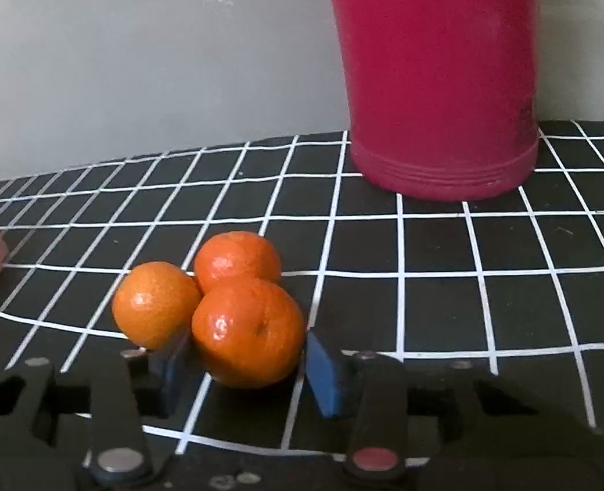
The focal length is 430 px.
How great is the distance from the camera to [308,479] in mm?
55

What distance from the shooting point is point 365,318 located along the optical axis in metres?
0.187

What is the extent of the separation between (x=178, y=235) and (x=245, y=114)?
15.7 cm

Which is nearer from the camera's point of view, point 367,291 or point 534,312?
point 534,312

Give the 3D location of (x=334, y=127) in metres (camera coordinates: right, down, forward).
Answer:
(0.030, -0.101, 0.362)

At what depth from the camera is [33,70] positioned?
360mm

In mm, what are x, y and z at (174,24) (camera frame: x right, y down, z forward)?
(-104, -189, 322)

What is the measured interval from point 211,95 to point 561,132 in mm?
296

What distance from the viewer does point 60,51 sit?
345 mm

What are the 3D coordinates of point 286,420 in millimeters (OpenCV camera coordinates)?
(-5, 66, 153)

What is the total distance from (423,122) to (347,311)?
0.111 meters

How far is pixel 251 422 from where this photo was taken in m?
0.154

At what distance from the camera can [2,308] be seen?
0.742 feet

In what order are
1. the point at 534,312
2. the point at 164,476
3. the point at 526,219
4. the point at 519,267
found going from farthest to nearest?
the point at 526,219 > the point at 519,267 > the point at 534,312 > the point at 164,476

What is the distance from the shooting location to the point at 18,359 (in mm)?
191

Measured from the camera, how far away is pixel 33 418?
6.1 cm

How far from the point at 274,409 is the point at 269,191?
159 mm

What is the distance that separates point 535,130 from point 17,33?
46.9 centimetres

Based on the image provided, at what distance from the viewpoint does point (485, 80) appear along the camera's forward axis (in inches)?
7.84

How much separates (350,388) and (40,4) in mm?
432

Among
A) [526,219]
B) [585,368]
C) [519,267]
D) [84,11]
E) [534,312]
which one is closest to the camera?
[585,368]

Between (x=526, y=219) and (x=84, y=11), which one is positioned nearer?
(x=526, y=219)

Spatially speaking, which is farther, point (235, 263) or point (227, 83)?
point (227, 83)
